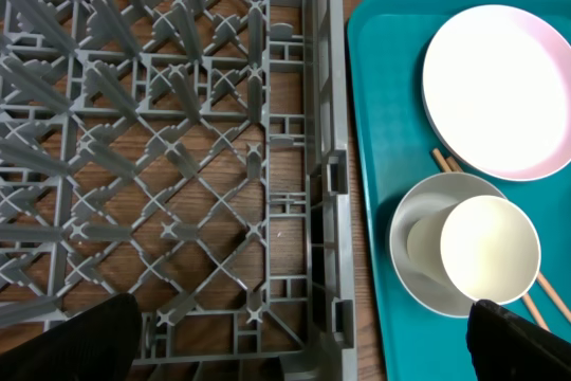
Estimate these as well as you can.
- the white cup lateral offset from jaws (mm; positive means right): 136
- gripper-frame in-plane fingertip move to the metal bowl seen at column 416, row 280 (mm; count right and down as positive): (102, 140)
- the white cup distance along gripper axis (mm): 135
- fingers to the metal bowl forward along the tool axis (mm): 176
